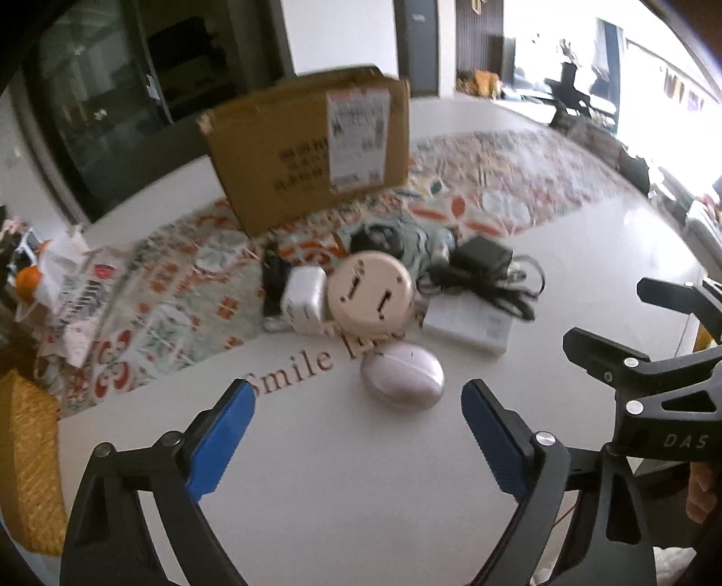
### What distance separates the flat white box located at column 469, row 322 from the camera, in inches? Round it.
8 inches or so.

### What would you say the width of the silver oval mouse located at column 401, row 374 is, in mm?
About 61 millimeters, judging by the image.

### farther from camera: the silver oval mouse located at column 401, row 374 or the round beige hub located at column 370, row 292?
Farther: the round beige hub

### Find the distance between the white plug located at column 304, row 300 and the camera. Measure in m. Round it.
Roughly 0.21 meters.

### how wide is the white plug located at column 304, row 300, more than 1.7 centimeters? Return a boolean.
True

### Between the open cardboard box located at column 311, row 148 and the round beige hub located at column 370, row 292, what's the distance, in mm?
Just about 174 millimeters.

